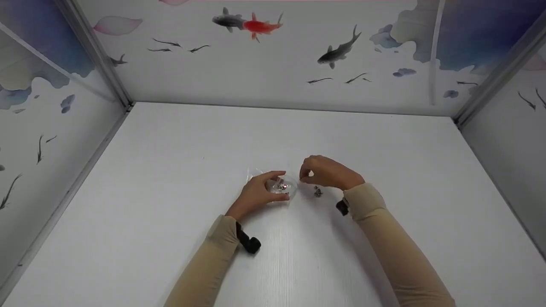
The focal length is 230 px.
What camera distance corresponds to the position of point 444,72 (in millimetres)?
692

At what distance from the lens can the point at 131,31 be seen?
2.142 feet

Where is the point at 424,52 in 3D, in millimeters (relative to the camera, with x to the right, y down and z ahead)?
(447, -289, 652)

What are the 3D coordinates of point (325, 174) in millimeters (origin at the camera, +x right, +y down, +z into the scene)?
(119, 46, 480)

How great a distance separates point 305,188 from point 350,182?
161 mm

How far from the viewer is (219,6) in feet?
1.961

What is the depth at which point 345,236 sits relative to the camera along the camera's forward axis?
20.52 inches

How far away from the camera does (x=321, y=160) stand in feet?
1.649

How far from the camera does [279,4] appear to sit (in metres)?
0.589

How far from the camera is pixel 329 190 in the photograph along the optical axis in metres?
0.592

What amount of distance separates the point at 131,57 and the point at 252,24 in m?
0.401

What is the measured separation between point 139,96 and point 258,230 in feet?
2.137

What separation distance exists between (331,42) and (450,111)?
1.648 feet

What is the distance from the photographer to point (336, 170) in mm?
475

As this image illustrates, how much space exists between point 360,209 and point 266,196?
202 millimetres

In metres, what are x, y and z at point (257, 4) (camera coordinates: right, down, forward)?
(-0.030, -0.387, 0.593)

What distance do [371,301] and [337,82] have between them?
0.599m

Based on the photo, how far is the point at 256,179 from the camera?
544 mm
